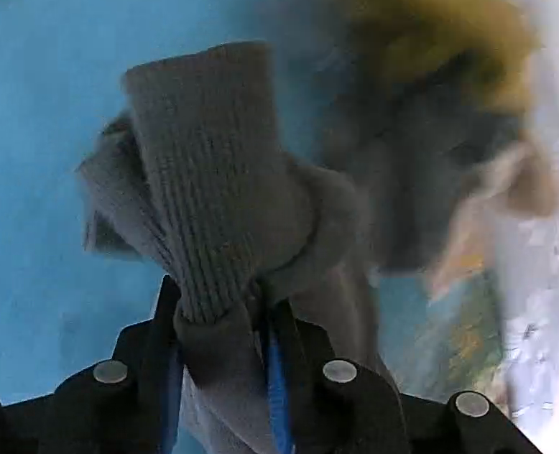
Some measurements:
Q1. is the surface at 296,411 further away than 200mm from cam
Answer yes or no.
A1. no

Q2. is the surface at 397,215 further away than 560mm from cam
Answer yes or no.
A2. no

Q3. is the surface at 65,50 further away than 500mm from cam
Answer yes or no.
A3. no

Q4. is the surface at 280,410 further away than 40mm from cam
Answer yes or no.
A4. yes

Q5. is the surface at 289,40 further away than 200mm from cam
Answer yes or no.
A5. yes

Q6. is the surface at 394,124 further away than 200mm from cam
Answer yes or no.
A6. yes

